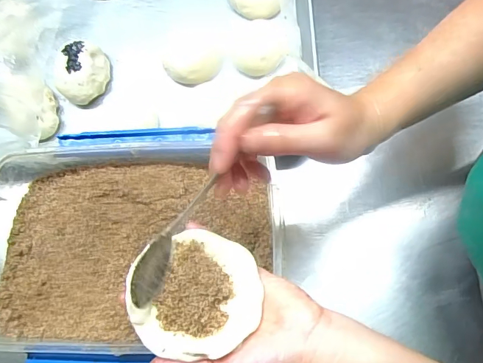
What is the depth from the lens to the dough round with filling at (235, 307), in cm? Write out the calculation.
Opposite edges: (124, 295), (264, 294)
Real size across the line of sight ≈ 10.5 cm
Apparent size = √((264 − 124)² + (295 − 294)²) = 140 px
Focal length ≈ 410 px
Depth = focal length × real size / apparent size = 410 × 10.5 / 140 = 30.8 cm
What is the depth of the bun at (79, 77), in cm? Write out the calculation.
Opposite edges: (82, 40), (82, 106)
Real size across the line of sight ≈ 8.7 cm
Apparent size = 106 − 40 = 66 px
Depth = focal length × real size / apparent size = 410 × 8.7 / 66 = 54.0 cm
